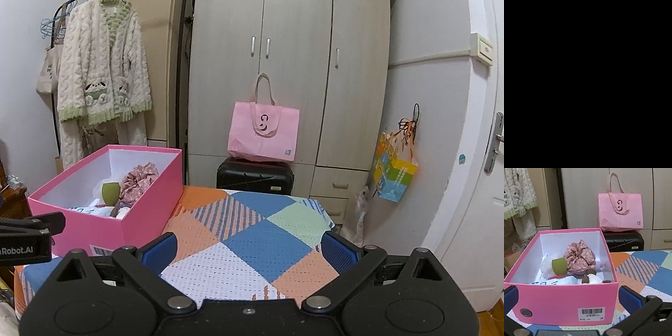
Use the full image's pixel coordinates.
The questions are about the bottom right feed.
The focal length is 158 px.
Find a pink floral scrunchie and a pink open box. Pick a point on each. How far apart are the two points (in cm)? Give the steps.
Pink floral scrunchie: at (580, 255), depth ≈ 42.4 cm
Pink open box: at (556, 301), depth ≈ 26.0 cm
Gap in the image plane ≈ 9.2 cm
Depth gap = 42.4 - 26.0 = 16.4 cm
Distance = √(gap in the image plane² + depth gap²) = √(9.2² + 16.4²) = 18.8 cm
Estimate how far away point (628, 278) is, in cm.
41.3
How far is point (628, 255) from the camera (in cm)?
53.3
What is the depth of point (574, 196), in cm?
112.1
